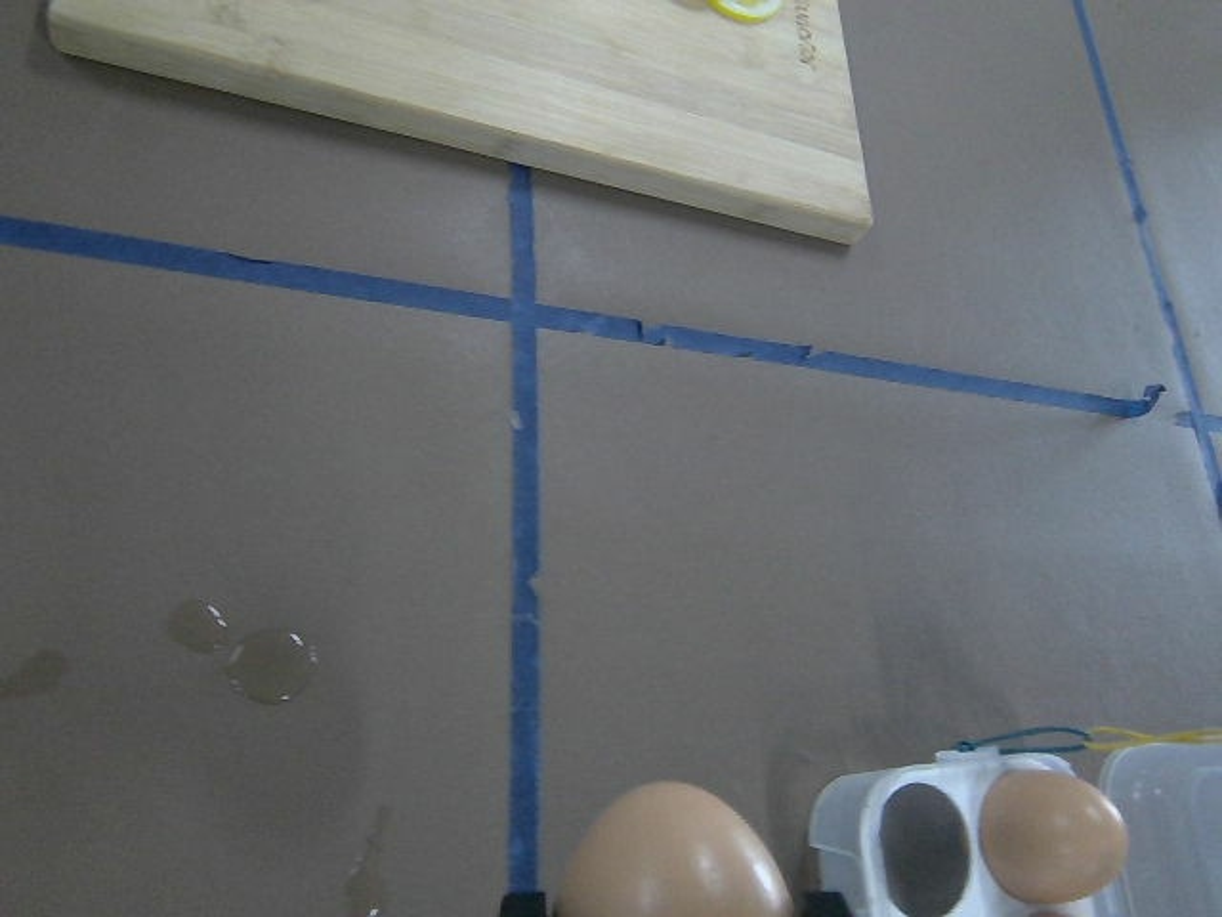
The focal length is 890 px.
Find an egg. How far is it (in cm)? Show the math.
Location: (669, 851)
Edges: (575, 849), (766, 849)
Size in the image = 766 - 575 = 191 px
True size ~ 3.7 cm
Distance from the camera = focal length * true size / size in the image = 890 * 3.7 / 191 = 17.2 cm
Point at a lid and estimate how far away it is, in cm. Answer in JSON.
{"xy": [1165, 788], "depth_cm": 31.4}
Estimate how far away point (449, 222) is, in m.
0.34
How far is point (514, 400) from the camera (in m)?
0.32
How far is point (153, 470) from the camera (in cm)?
26.5
